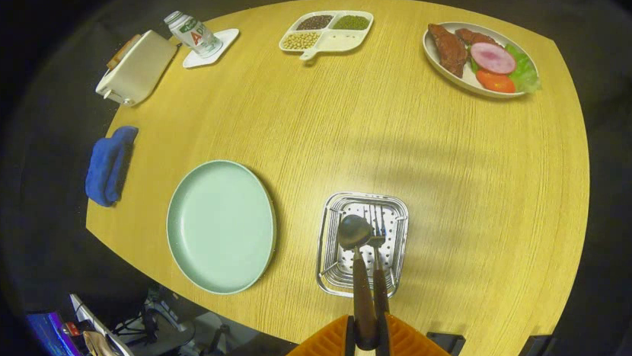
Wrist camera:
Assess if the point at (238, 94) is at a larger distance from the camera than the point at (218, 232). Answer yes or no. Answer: Yes.
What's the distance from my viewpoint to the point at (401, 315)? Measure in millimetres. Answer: Its depth is about 261 mm.
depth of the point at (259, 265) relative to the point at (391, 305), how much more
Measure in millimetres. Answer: By about 55 mm.
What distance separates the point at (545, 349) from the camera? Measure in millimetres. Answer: The camera is 154 mm from the point at (545, 349).
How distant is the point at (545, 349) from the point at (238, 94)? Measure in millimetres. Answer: ~725 mm
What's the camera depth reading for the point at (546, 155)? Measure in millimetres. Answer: It's 256 mm away.
